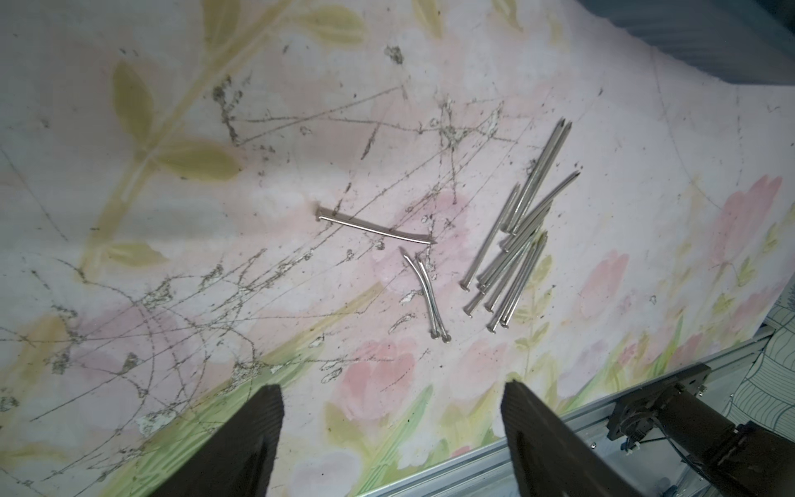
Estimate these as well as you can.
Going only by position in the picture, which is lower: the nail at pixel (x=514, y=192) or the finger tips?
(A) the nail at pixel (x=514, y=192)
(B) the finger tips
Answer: (B)
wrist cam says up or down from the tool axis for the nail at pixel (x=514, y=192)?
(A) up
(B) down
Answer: (A)
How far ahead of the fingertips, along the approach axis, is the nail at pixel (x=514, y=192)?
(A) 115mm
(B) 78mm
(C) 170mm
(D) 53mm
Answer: (A)
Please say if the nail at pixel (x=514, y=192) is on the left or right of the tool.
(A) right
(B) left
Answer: (A)
